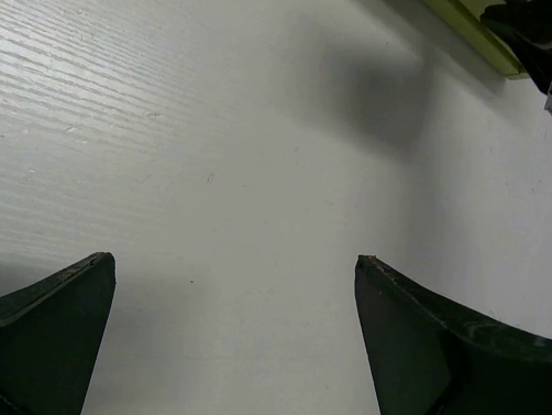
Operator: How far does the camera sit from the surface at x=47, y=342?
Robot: That's 3.8 inches.
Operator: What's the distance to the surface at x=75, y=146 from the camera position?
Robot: Close to 8.0 inches.
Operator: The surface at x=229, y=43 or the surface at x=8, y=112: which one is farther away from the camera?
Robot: The surface at x=229, y=43 is the more distant one.
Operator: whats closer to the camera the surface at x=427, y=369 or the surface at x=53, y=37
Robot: The surface at x=427, y=369 is closer.
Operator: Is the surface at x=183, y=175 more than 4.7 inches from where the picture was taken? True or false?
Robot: True
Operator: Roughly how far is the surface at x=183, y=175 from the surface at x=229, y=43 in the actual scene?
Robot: Approximately 3.2 inches.
